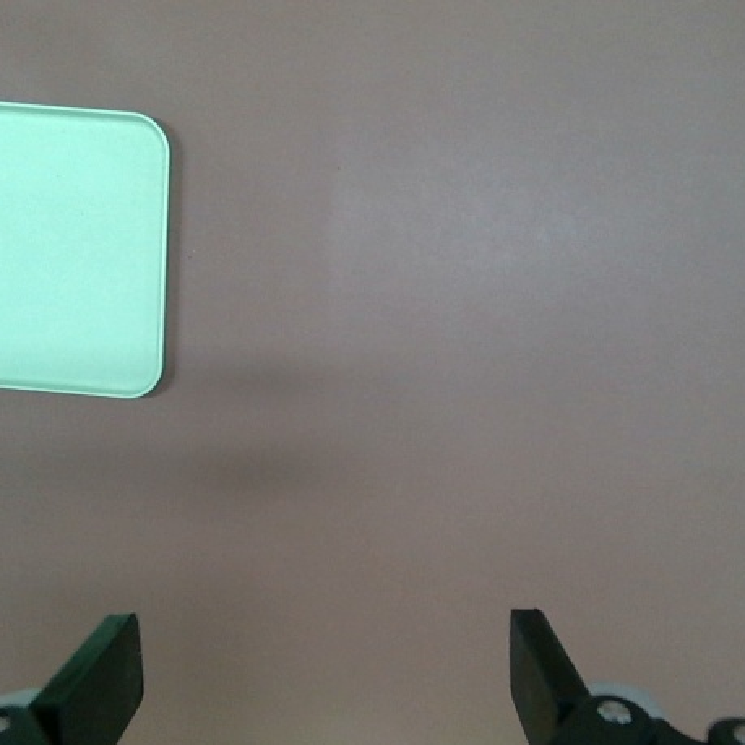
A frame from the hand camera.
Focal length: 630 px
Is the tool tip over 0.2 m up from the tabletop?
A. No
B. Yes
B
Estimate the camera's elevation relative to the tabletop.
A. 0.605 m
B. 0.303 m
A
